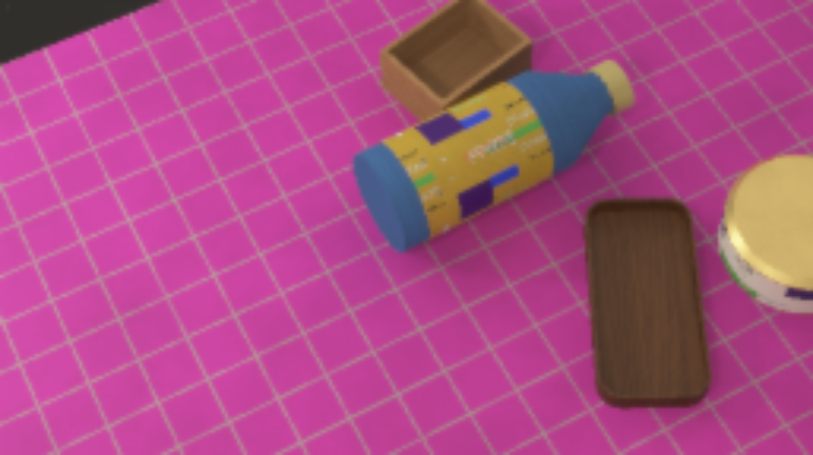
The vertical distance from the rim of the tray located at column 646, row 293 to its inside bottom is 1.0 centimetres.
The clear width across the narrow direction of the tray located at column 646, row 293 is 5.5 centimetres.
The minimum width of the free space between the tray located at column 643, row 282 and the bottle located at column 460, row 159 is 2.4 centimetres.
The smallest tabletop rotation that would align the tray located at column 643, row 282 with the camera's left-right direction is 90 degrees.
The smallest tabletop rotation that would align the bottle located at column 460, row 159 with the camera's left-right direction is 30 degrees.
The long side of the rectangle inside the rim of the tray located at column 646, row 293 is 11.7 centimetres.
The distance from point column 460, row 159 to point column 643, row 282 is 12.2 centimetres.
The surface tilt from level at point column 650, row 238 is 0 degrees.
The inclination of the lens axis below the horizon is 59 degrees.
